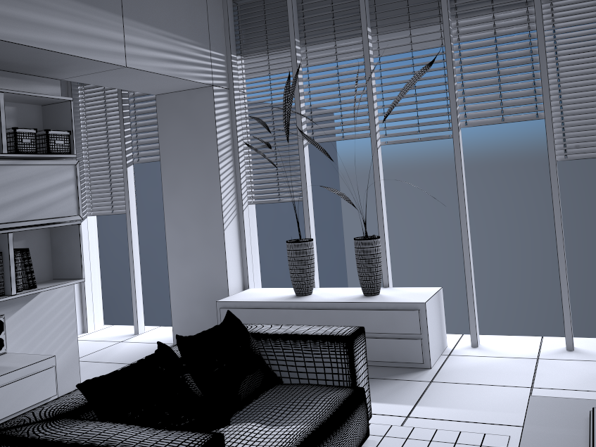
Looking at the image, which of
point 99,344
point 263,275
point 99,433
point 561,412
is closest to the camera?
point 99,433

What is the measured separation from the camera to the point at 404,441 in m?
3.20

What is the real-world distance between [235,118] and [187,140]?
465 mm

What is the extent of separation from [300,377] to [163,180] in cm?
280

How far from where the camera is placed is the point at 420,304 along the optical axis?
4320 millimetres

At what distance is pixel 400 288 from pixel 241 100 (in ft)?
7.10

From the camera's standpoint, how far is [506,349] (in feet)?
15.2

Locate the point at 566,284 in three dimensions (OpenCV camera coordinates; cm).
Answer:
(190, 42, 446)

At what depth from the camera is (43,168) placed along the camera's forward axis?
3.91 m

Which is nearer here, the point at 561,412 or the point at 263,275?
the point at 561,412

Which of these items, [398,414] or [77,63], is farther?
[77,63]

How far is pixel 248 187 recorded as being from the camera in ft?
18.3

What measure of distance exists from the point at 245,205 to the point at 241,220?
0.45 ft

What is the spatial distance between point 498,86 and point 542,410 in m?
2.88

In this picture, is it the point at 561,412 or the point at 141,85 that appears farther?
the point at 141,85

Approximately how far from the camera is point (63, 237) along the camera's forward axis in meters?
4.27

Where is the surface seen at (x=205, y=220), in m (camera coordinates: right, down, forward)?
(-0.79, -0.03, 5.34)

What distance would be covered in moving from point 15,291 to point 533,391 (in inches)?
123

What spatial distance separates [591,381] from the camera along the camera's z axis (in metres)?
3.84

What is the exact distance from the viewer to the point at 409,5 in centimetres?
483

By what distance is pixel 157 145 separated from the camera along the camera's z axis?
601cm

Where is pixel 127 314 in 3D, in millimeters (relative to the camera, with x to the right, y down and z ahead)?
(-3153, 1659, 11622)

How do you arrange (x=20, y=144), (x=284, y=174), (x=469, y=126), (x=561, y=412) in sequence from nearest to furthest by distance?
(x=561, y=412) < (x=20, y=144) < (x=469, y=126) < (x=284, y=174)
